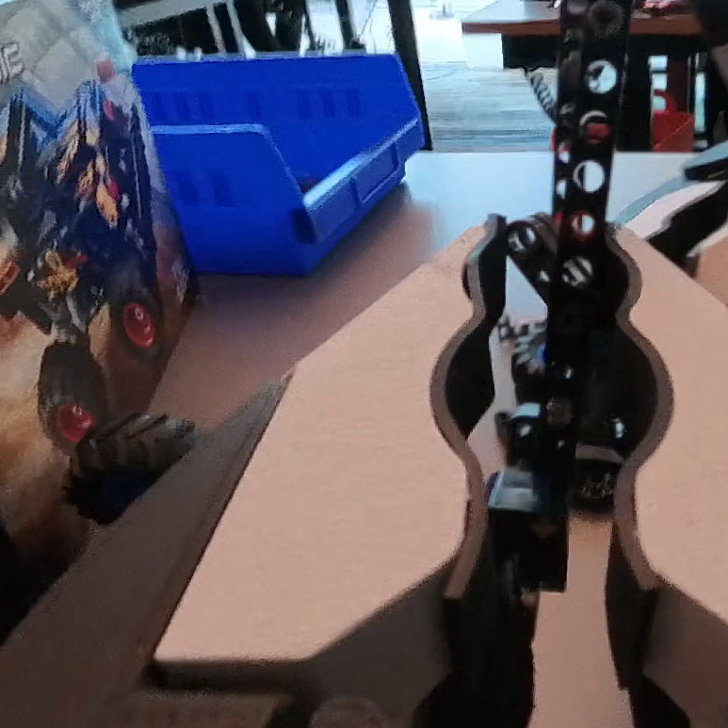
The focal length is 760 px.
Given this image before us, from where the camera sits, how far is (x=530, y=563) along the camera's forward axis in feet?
0.438

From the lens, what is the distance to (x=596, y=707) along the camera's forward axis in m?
0.225

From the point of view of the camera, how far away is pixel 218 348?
46.2 centimetres

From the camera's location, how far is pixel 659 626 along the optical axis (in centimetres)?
6.6
